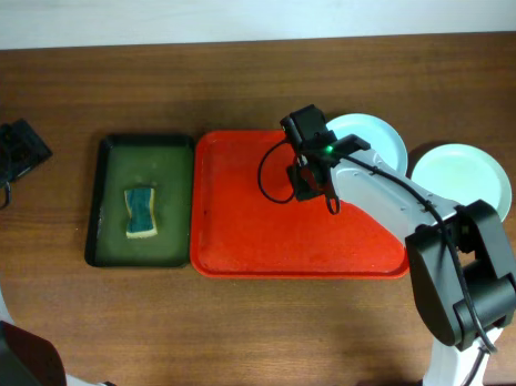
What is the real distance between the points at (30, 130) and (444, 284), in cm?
57.4
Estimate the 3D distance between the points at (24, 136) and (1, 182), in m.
0.074
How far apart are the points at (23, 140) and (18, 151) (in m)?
0.017
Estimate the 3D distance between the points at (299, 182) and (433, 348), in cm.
34.6
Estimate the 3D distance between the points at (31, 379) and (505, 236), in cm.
45.5
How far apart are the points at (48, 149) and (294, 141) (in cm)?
35.4
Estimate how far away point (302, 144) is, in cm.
75.0
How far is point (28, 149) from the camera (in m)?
0.689
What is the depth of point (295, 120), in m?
0.741
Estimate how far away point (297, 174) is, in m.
0.852
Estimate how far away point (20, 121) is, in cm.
71.5
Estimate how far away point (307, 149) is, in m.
0.725
